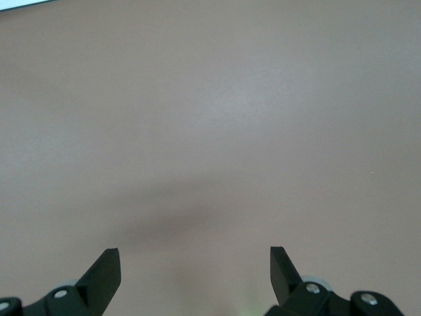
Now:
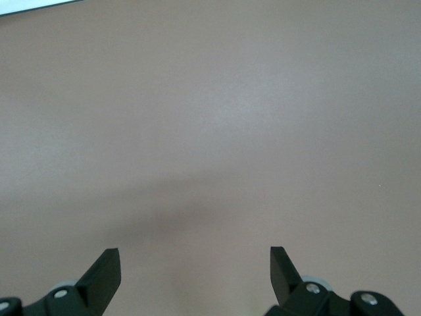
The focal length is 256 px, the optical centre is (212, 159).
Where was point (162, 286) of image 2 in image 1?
[162, 273]
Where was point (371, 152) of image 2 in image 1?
[364, 140]
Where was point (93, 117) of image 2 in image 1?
[93, 108]
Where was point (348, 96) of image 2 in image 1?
[340, 85]
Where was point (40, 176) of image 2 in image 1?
[42, 167]
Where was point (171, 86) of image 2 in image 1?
[168, 77]
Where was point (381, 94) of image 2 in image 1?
[372, 83]
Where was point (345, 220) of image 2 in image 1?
[339, 207]
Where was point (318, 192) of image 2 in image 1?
[312, 179]
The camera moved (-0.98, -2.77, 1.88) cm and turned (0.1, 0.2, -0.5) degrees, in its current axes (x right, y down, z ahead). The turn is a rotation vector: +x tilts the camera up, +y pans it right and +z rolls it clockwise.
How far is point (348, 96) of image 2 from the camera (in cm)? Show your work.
Match in image 1: (340, 85)
Lens distortion: small
With the camera's turn undone = (340, 85) rotated by (-0.1, -0.2, 0.5) degrees = (339, 87)
Parallax in x = 339 - 348 = -9 px, too small to triangulate
Depth ≈ 62.4 cm
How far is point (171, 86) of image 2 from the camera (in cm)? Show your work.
Match in image 1: (168, 77)
Lens distortion: small
With the camera's turn undone = (168, 77) rotated by (-0.1, -0.2, 0.5) degrees = (168, 77)
Parallax in y = 77 - 86 = -9 px, too small to triangulate
Depth ≈ 62.9 cm
